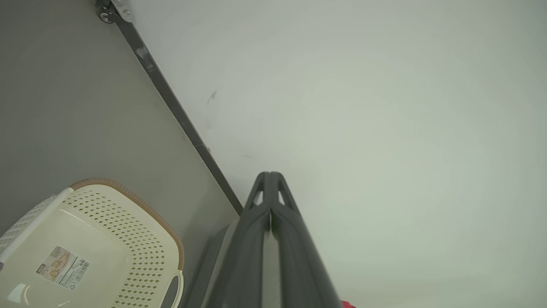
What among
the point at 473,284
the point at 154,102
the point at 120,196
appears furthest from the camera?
the point at 473,284

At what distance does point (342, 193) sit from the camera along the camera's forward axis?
901 millimetres

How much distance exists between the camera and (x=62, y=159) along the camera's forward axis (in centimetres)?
43.0

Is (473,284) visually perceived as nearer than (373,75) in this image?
No

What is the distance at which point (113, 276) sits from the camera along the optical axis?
1.539ft

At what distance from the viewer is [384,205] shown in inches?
35.40

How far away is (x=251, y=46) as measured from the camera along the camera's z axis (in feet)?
2.055

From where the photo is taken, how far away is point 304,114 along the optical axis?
0.727 meters

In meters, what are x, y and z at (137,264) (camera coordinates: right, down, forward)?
(-0.328, 0.243, 0.489)

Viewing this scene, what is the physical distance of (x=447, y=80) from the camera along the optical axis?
59.9 centimetres

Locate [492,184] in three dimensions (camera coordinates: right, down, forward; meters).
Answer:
(0.852, 0.078, 0.765)

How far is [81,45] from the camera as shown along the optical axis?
0.502 metres

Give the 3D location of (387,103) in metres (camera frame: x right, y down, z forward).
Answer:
(0.372, -0.196, 0.666)

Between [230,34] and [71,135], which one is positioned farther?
[230,34]

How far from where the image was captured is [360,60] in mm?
611

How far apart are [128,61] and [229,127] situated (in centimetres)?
37.8

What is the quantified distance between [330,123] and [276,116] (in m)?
0.193

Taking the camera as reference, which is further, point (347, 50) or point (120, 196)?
point (347, 50)

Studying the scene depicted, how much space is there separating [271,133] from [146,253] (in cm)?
53.2

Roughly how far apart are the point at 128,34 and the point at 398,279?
1728mm

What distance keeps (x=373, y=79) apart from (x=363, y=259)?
961 mm

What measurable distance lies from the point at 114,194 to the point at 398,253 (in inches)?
49.36

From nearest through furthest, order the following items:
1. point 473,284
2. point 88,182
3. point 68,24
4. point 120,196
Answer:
point 88,182 < point 120,196 < point 68,24 < point 473,284
